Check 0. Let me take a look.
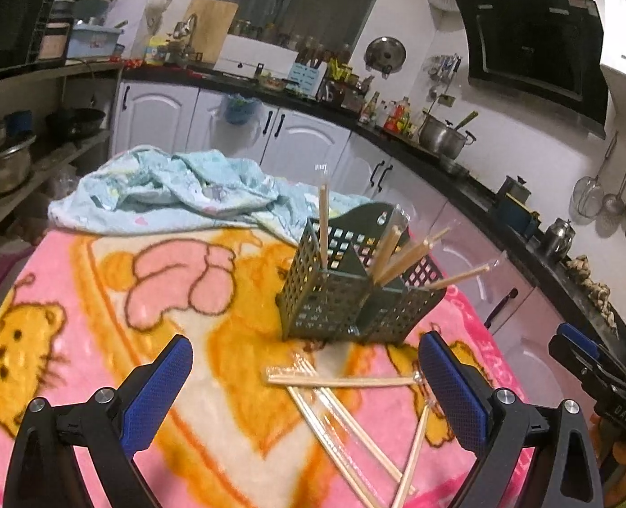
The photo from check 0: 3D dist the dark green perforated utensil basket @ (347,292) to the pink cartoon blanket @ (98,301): 27.4 cm
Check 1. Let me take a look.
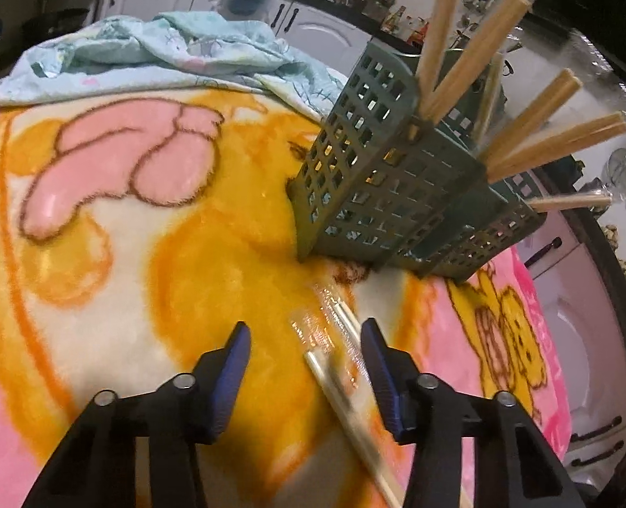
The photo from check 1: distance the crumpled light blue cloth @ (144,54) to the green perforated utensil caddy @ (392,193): 30.6 cm
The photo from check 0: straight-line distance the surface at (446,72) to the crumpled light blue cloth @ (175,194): 189.2 cm
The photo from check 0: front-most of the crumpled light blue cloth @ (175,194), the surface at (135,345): the surface at (135,345)
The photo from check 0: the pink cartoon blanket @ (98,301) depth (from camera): 23.5 cm
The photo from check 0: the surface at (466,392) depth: 7.3 cm
